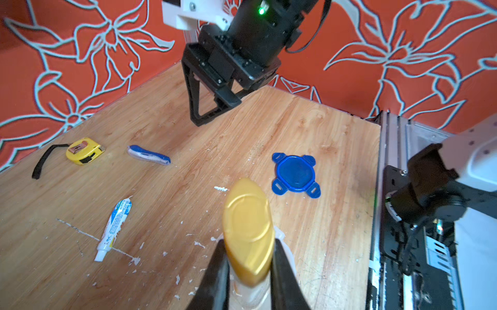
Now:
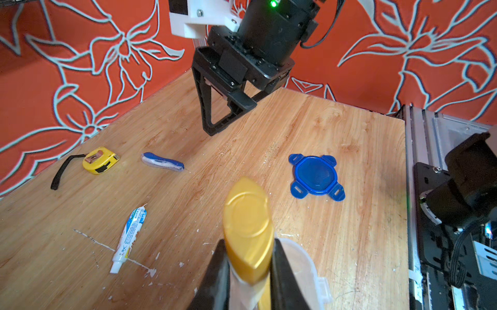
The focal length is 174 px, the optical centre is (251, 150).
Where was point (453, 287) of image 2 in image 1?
[404, 275]
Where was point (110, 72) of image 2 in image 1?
[95, 61]
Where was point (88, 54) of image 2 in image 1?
[73, 41]
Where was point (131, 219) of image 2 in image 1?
[116, 210]
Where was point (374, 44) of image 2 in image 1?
[358, 52]
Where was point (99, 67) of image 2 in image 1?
[83, 55]
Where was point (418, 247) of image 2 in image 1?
[380, 240]
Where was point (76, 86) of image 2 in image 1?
[59, 73]
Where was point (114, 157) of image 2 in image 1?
[99, 148]
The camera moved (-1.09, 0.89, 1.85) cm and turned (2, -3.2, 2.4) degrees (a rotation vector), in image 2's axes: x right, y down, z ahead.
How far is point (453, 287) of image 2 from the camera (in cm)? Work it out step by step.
In image 1: (404, 275)
Lens distortion: small, but non-square pixels can throw off triangulation
Estimated depth ≈ 24.6 cm
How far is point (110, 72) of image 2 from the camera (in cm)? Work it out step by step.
In image 1: (95, 61)
Lens distortion: small, but non-square pixels can throw off triangulation
Estimated depth ≈ 47.4 cm
